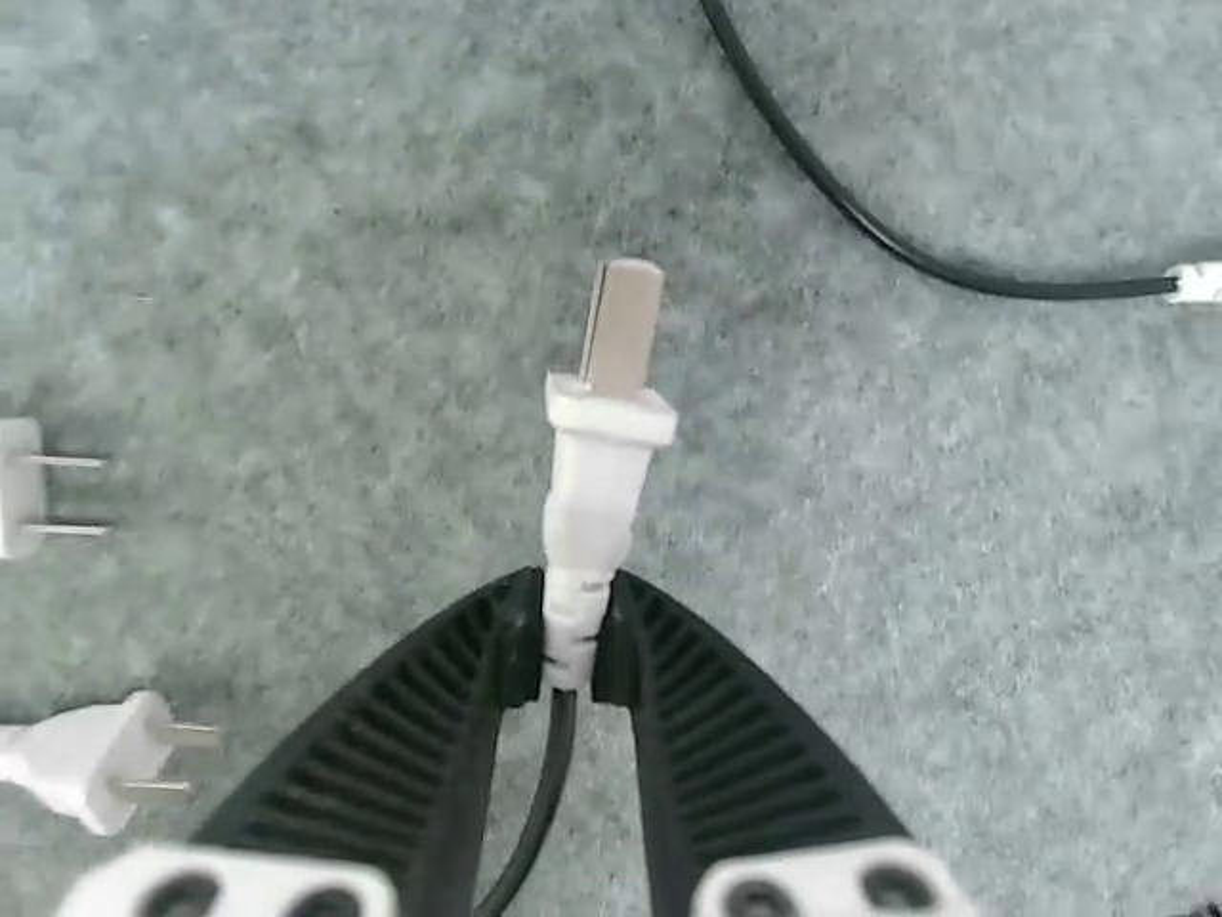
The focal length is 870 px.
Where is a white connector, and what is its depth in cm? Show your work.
Pixel: (90, 763)
Edge pixels: (97, 706), (126, 823)
Apparent span = √((126 − 97)² + (823 − 706)²) = 121 px
Actual span ≈ 2.3 cm
Distance = focal length × actual span / apparent span = 870 × 2.3 / 121 = 16.5 cm
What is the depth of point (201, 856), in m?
0.07
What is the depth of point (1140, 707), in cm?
19.3
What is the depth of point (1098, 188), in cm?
17.3
